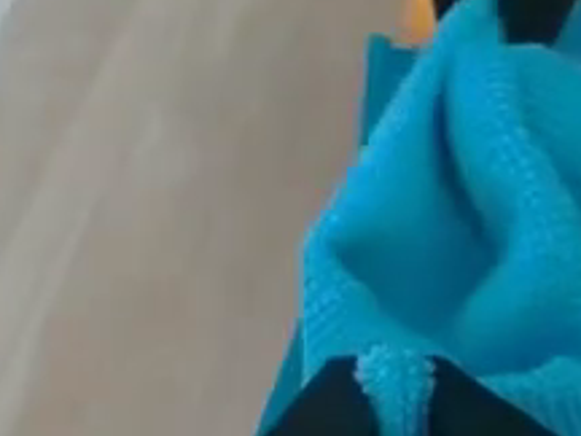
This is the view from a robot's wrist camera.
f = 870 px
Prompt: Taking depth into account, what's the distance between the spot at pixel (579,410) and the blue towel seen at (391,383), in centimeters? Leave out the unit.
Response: 2.6

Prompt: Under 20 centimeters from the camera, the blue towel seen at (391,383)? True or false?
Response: true

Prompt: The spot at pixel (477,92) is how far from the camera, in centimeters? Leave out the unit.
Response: 12.1

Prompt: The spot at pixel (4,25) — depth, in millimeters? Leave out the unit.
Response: 278

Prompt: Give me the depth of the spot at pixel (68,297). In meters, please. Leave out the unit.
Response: 0.211

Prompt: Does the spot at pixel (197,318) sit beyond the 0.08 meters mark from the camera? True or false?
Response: true

